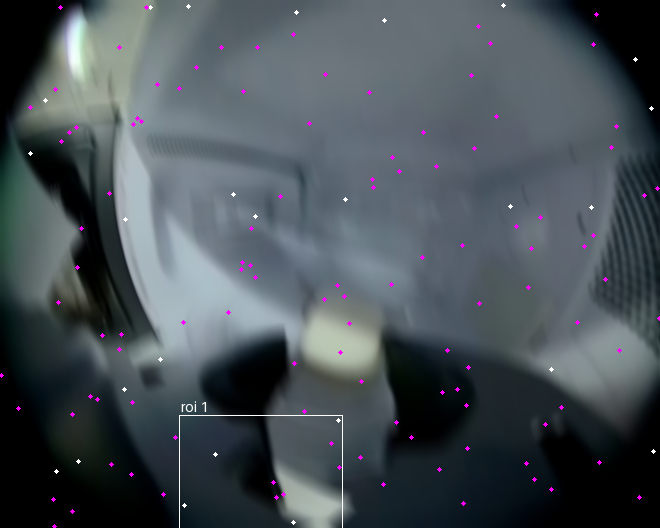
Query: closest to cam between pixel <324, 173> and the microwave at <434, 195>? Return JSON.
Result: {"value": "microwave at <434, 195>"}
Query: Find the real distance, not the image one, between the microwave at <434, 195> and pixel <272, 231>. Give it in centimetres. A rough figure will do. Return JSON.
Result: {"value_cm": 26}
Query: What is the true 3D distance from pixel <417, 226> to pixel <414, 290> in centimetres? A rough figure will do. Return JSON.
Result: {"value_cm": 10}
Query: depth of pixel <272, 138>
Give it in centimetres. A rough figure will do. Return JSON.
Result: {"value_cm": 14}
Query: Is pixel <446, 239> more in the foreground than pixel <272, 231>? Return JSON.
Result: {"value": true}
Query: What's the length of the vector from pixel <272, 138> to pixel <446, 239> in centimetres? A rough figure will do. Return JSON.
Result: {"value_cm": 27}
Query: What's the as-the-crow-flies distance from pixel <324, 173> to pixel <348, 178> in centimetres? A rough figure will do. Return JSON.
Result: {"value_cm": 4}
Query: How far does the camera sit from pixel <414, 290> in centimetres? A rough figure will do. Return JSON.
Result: {"value_cm": 23}
